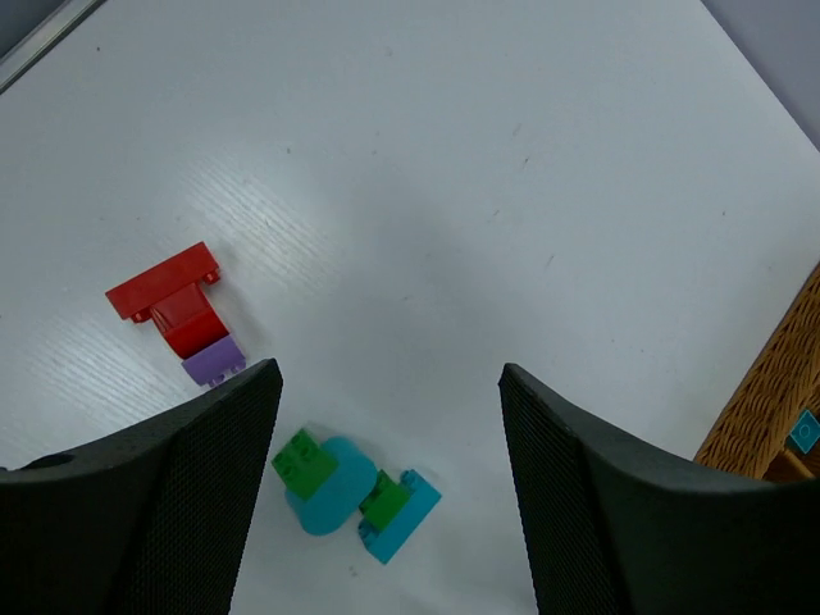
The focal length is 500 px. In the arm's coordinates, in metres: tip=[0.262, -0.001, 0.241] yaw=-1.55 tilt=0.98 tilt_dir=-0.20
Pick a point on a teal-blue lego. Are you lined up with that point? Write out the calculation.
Teal-blue lego: pixel (382, 543)
Where the gripper would land if lowered straight down: (304, 352)
Offset right in the image ≈ 0.054 m
Offset up in the image ≈ -0.136 m
Image right, in the arm's axes = (cos(yaw), sin(yaw)) = (cos(-1.55), sin(-1.55)) = (0.021, -1.000)
Image up, in the arm's axes = (-sin(yaw), cos(yaw)) = (1.000, 0.021)
Move = offset right × image right + offset up × image up = 0.054 × (0.021, -1.000) + (-0.136) × (1.000, 0.021) = (-0.135, -0.057) m
New position = tip + move = (0.262, -0.001) + (-0.135, -0.057) = (0.127, -0.058) m
Distance to move = √((-0.135)² + (-0.057)²) = 0.147 m
Lined up (within 0.02 m)? 0.147 ≥ 0.02, so no
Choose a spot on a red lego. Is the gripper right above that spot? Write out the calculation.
Red lego: pixel (167, 295)
Where the gripper would land if lowered straight down: (304, 352)
Offset right in the image ≈ -0.088 m
Offset up in the image ≈ 0.035 m
Image right, in the arm's axes = (cos(yaw), sin(yaw)) = (cos(-1.55), sin(-1.55)) = (0.021, -1.000)
Image up, in the arm's axes = (-sin(yaw), cos(yaw)) = (1.000, 0.021)
Move = offset right × image right + offset up × image up = -0.088 × (0.021, -1.000) + 0.035 × (1.000, 0.021) = (0.033, 0.089) m
New position = tip + move = (0.262, -0.001) + (0.033, 0.089) = (0.295, 0.088) m
Distance to move = √(0.033² + 0.089²) = 0.095 m
Lined up (within 0.02 m)? 0.095 ≥ 0.02, so no
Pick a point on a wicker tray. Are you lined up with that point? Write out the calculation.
Wicker tray: pixel (745, 445)
Where the gripper would land if lowered straight down: (304, 352)
Offset right in the image ≈ 0.384 m
Offset up in the image ≈ -0.082 m
Image right, in the arm's axes = (cos(yaw), sin(yaw)) = (cos(-1.55), sin(-1.55)) = (0.021, -1.000)
Image up, in the arm's axes = (-sin(yaw), cos(yaw)) = (1.000, 0.021)
Move = offset right × image right + offset up × image up = 0.384 × (0.021, -1.000) + (-0.082) × (1.000, 0.021) = (-0.074, -0.386) m
New position = tip + move = (0.262, -0.001) + (-0.074, -0.386) = (0.188, -0.387) m
Distance to move = √((-0.074)² + (-0.386)²) = 0.393 m
Lined up (within 0.02 m)? 0.393 ≥ 0.02, so no
